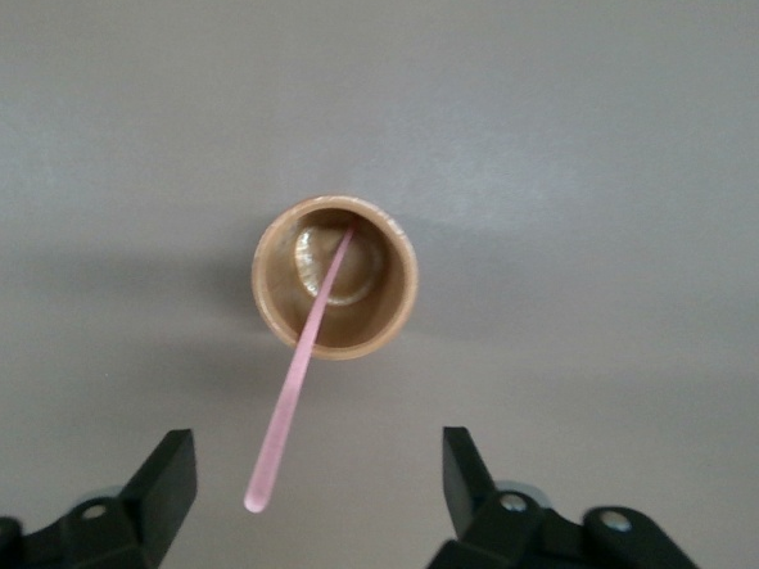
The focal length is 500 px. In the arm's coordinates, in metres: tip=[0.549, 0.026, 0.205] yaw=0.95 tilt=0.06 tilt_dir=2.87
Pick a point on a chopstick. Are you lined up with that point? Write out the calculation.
Chopstick: pixel (302, 365)
Where the gripper would land: (339, 325)
Gap right in the picture ≈ -0.011 m
Gap up in the picture ≈ 0.013 m, after correcting for the viewing angle (in raw pixels, the point is below the landing spot)
Picture right, in the arm's axes = (cos(yaw), sin(yaw)) = (cos(0.95), sin(0.95)) = (0.582, 0.813)
Picture up, in the arm's axes = (-sin(yaw), cos(yaw)) = (-0.813, 0.582)
Move = gap right * picture right + gap up * picture up = -0.011 * (0.582, 0.813) + 0.013 * (-0.813, 0.582) = (-0.017, -0.001) m
Target = tip + move = (0.549, 0.026) + (-0.017, -0.001) = (0.532, 0.025) m
Distance to move = sqrt((-0.017)^2 + (-0.001)^2) = 0.017 m
Lined up (within 0.02 m)? 0.017 < 0.02, so yes
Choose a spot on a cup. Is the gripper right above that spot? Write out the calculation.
Cup: pixel (401, 297)
Where the gripper would land: (339, 325)
Gap right in the picture ≈ 0.036 m
Gap up in the picture ≈ 0.037 m
Picture right, in the arm's axes = (cos(yaw), sin(yaw)) = (cos(0.95), sin(0.95)) = (0.582, 0.813)
Picture up, in the arm's axes = (-sin(yaw), cos(yaw)) = (-0.813, 0.582)
Move = gap right * picture right + gap up * picture up = 0.036 * (0.582, 0.813) + 0.037 * (-0.813, 0.582) = (-0.009, 0.051) m
Target = tip + move = (0.549, 0.026) + (-0.009, 0.051) = (0.540, 0.077) m
Distance to move = sqrt((-0.009)^2 + 0.051^2) = 0.052 m
Lined up (within 0.02 m)? 0.052 >= 0.02, so no
